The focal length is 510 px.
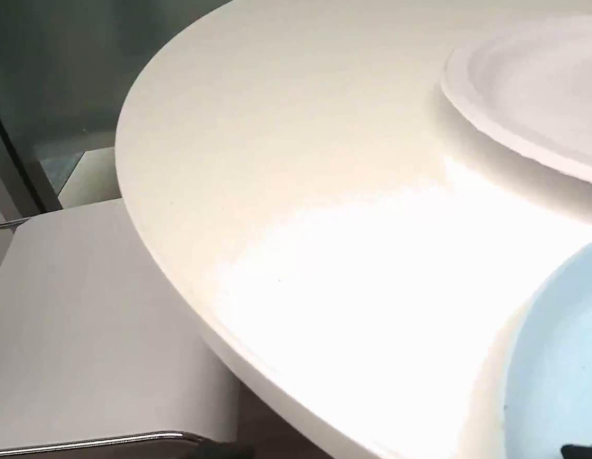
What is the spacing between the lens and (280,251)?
0.662ft

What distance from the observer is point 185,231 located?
0.734 feet

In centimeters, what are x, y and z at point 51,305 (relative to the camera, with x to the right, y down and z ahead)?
(-31.4, 9.1, 67.2)

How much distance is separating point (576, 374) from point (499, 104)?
0.170 m

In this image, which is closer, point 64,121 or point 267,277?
point 267,277

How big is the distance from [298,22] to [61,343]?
0.442 meters

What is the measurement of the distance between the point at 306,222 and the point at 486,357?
9.8 centimetres

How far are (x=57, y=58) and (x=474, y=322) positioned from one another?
97.0 centimetres

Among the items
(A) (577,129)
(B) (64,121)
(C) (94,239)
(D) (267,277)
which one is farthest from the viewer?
(B) (64,121)

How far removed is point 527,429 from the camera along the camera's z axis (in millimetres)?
114

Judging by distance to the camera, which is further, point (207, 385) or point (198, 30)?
point (207, 385)

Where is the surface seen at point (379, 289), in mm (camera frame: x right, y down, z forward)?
(28, 19, 175)

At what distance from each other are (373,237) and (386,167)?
53mm

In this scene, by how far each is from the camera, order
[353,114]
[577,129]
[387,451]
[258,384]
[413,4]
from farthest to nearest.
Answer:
[413,4] → [353,114] → [577,129] → [258,384] → [387,451]

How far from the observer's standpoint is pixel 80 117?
1002 millimetres

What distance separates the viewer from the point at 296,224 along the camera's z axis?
21.5cm

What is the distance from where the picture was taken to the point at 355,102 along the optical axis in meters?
0.304

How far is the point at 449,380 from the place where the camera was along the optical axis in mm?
138

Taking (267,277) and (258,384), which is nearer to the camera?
(258,384)

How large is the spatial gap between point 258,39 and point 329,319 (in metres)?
0.321

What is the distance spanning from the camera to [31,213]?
1041mm

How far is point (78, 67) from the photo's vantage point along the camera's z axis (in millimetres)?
947

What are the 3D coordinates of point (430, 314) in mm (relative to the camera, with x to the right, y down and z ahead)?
(43, 26, 160)
